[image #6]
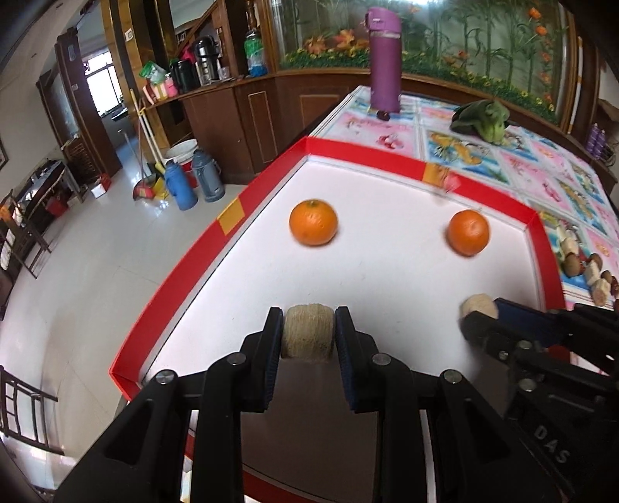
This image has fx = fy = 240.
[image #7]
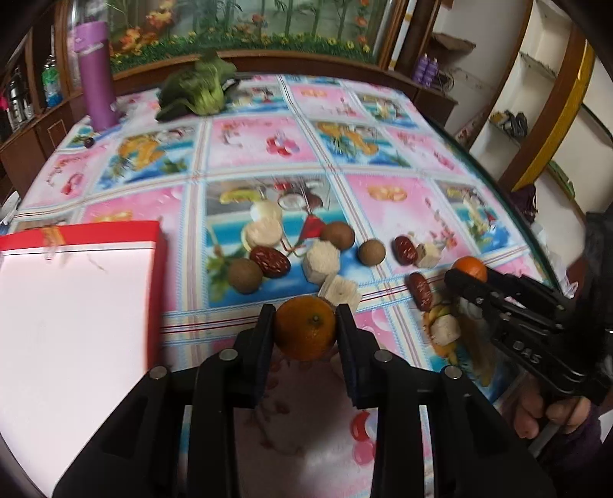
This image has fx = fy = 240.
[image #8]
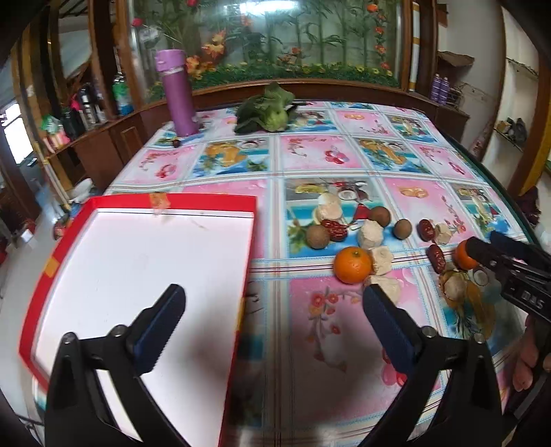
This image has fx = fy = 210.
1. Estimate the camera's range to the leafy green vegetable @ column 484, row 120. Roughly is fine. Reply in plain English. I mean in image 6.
The leafy green vegetable @ column 484, row 120 lies at roughly 11 inches from the camera.
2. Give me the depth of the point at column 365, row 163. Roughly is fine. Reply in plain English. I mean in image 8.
Judging by eye, the point at column 365, row 163 is 12 inches from the camera.
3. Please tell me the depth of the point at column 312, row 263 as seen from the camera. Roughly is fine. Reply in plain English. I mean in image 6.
The distance between the lens and the point at column 312, row 263 is 6 inches.
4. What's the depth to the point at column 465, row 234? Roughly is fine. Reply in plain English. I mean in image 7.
The camera sees the point at column 465, row 234 at a depth of 9 inches.
